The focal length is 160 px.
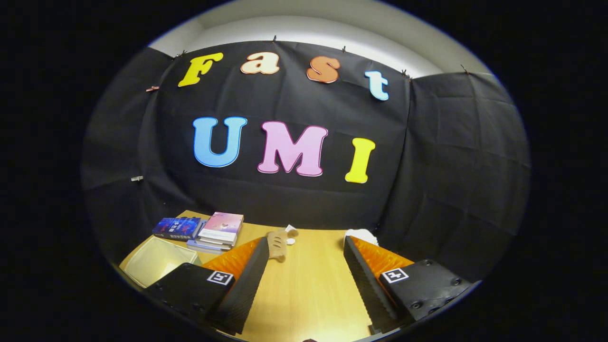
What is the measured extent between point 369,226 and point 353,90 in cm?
110.1

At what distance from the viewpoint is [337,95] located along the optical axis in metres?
0.810

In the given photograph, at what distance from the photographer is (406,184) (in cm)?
91.8

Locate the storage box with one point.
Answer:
[154,259]

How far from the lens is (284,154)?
2.743 feet

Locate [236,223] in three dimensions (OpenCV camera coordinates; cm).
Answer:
(-34.3, 25.1, 66.1)

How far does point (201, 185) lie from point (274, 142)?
1.832 feet

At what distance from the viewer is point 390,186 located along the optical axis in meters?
1.009

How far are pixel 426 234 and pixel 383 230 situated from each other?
1.201ft

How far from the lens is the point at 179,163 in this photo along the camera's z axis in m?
0.758

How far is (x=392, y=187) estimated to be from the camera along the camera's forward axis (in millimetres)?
1016

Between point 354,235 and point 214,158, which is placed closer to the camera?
point 354,235

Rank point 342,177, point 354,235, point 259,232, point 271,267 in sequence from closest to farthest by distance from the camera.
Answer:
point 271,267 < point 354,235 < point 259,232 < point 342,177

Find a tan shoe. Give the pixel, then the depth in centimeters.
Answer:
[278,244], 59.6 centimeters

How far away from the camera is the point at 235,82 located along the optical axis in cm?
70.1

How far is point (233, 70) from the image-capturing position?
67.3cm

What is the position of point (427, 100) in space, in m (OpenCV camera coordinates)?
(0.834, -0.618, 0.716)

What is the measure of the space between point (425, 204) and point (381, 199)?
0.334 meters

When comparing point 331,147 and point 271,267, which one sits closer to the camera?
point 271,267
